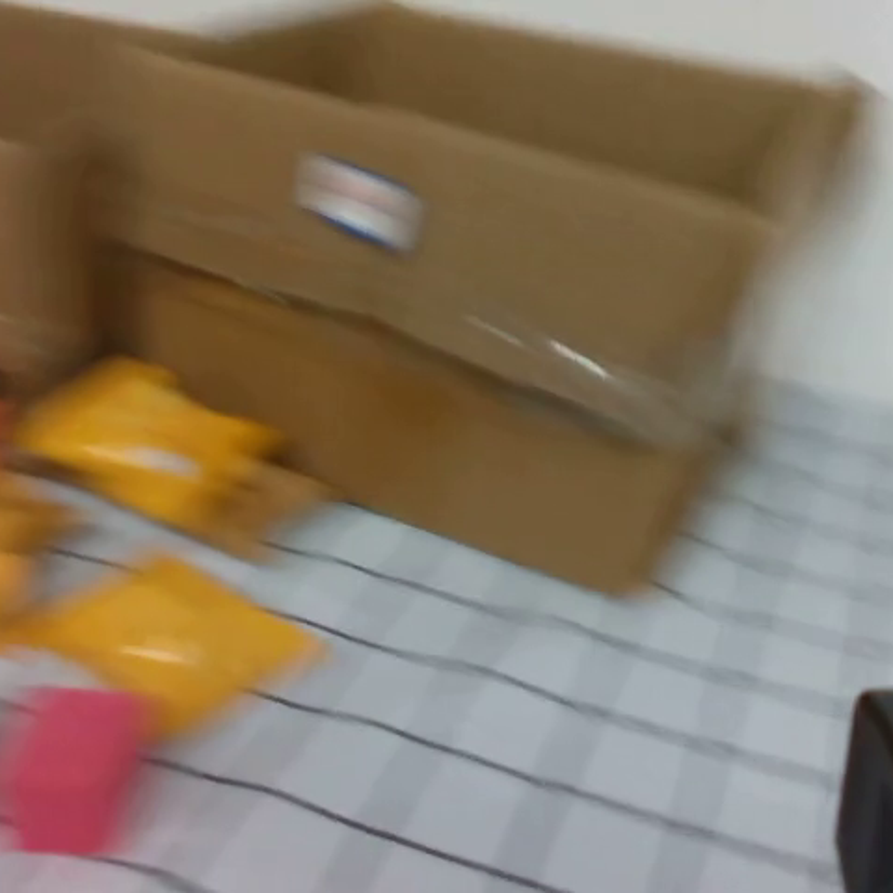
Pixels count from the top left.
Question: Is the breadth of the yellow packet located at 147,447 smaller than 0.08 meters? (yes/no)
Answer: yes

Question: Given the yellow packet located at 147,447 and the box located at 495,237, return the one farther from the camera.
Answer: the yellow packet

